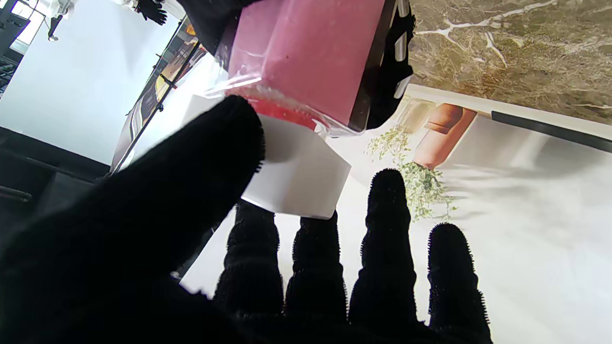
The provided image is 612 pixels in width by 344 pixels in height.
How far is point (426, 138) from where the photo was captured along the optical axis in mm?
673

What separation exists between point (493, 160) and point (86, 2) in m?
3.373

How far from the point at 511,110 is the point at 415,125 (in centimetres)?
22.4

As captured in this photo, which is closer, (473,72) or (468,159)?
(473,72)

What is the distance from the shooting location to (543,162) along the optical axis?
491mm

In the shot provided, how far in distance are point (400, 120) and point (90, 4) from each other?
3.121 m

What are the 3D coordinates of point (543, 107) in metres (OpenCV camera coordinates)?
(0.361, -0.097, 0.425)

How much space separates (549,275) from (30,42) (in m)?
3.986

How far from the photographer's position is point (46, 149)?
10.608 feet

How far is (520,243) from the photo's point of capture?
469 mm

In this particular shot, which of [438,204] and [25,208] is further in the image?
[25,208]

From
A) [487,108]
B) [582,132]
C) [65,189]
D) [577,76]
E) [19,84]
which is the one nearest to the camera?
[577,76]

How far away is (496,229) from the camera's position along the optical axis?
0.501 meters

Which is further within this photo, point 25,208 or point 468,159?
point 25,208

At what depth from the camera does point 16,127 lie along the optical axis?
2969 millimetres

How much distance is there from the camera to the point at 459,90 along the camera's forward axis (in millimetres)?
533

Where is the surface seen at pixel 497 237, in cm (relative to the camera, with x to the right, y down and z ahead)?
(33.9, 11.6, 49.6)

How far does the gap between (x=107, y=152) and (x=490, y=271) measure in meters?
4.096

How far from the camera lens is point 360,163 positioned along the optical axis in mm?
783

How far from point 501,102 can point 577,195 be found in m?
0.191

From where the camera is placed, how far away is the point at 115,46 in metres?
2.748

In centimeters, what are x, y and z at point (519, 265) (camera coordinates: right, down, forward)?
(35.0, 15.3, 45.7)

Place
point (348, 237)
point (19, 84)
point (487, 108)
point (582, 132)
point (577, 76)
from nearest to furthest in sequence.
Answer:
point (577, 76) < point (582, 132) < point (487, 108) < point (348, 237) < point (19, 84)
